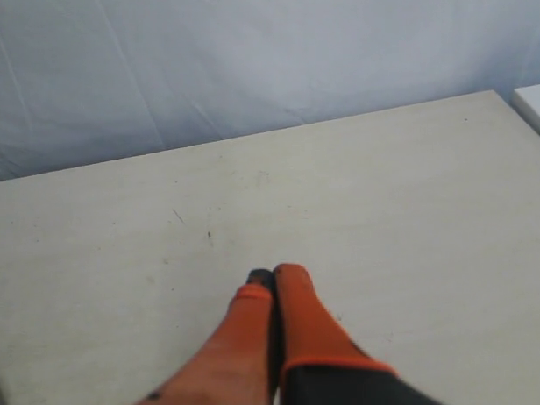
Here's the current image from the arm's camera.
Which one is farther, camera-wise: the point at column 242, row 396 or the point at column 402, row 183? Tell me briefly. The point at column 402, row 183 is farther.
distance camera the beige table located at column 413, row 210
Roughly is fine. Tell me briefly. It's roughly 546 mm from the lens.
Depth to the point at column 329, row 347, please. Roughly is fine. Tell me briefly. Looks like 78 mm.
How far from the camera would you say the point at column 31, row 345 is? Roughly is fine. Tell me briefly. About 480 mm from the camera.
Let me know the depth of the point at column 62, row 371. Roughly is fine. Tell me briefly. That's 455 mm.
Does the point at column 401, row 343 or the point at column 389, row 194 sit farther from the camera? Tell me briefly. The point at column 389, row 194 is further away.
